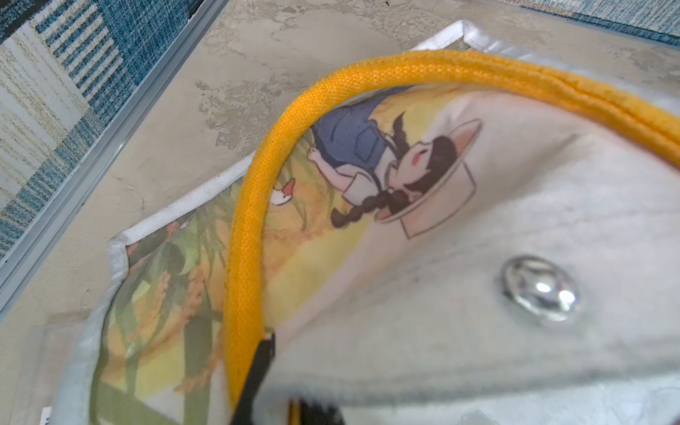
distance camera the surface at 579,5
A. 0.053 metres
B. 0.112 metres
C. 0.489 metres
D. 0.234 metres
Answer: C
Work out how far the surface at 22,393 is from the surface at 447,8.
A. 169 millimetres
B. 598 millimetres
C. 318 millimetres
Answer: B
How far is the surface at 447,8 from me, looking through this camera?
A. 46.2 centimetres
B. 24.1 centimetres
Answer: A
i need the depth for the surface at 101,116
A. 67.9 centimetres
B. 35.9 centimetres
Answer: B
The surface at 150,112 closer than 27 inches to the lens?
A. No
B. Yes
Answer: B
